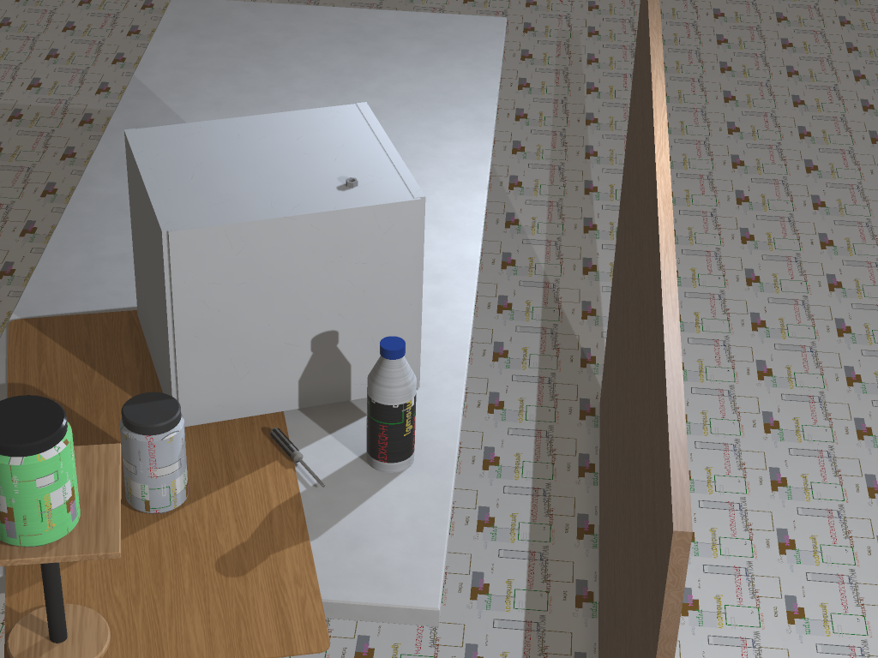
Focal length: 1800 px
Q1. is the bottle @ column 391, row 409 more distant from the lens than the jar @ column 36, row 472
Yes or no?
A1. Yes.

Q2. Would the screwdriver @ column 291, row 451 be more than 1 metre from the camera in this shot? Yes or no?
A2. Yes.

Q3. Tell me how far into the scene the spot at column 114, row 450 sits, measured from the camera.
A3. 1.85 metres.

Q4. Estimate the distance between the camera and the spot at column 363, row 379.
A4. 2.25 metres.

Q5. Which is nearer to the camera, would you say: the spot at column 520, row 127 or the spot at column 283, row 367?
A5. The spot at column 283, row 367.

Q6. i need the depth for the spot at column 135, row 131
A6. 2.25 metres.

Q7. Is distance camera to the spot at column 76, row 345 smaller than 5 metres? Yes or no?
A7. Yes.

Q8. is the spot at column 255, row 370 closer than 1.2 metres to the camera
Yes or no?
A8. No.

